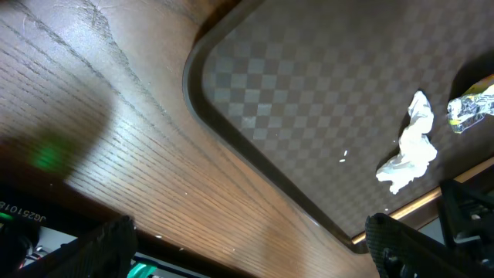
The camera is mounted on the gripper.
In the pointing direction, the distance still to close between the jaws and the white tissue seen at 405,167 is 17.6 centimeters.
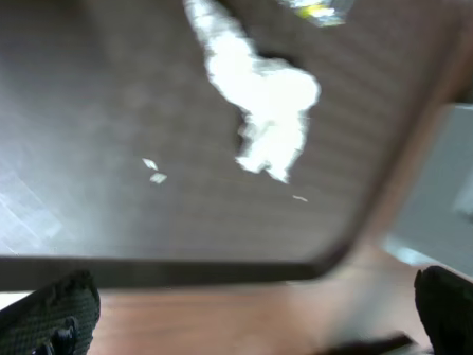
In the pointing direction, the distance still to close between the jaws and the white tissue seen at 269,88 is 12.9 centimeters.
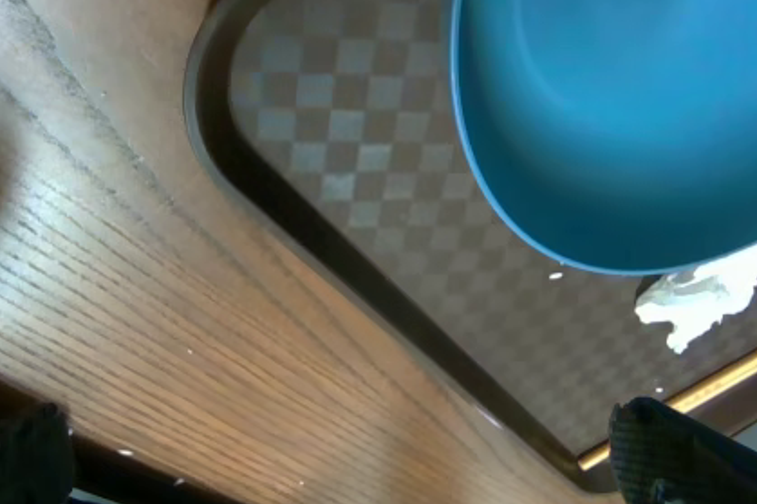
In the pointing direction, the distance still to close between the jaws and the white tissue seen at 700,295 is 17.4 centimeters.
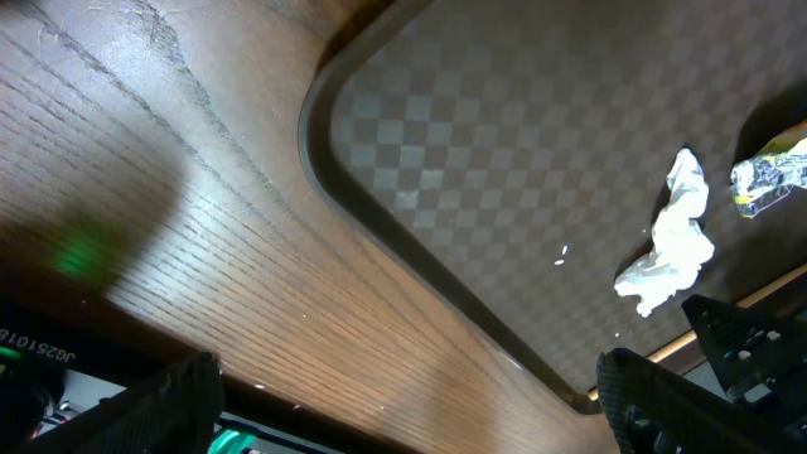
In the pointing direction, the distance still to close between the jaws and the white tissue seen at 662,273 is 17.5 centimeters.
